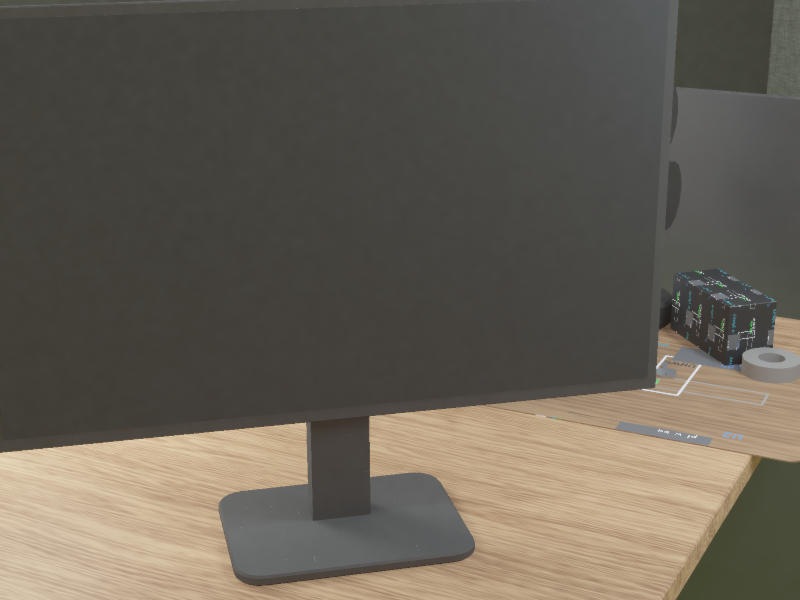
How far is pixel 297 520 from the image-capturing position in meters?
1.307

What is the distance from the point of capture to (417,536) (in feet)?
4.189

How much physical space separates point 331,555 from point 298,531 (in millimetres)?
55

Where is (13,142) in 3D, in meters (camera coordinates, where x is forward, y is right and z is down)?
(1.123, -0.311, -0.127)

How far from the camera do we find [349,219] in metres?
1.209

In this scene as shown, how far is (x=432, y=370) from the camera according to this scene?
4.180 ft

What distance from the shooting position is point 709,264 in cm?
201.6

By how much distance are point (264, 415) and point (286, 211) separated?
0.621 ft

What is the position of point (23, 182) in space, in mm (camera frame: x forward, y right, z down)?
(1135, -306, -95)

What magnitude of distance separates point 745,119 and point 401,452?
779mm

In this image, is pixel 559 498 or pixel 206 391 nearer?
pixel 206 391

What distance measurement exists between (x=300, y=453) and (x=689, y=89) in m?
0.846

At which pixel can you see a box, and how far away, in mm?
(721, 314), 1688 mm

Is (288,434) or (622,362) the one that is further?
(288,434)

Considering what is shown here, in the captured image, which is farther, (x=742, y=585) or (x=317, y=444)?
(x=742, y=585)

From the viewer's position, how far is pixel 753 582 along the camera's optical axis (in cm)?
213.3

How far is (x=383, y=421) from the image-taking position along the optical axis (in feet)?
5.070

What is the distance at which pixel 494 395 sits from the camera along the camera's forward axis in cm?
129.8
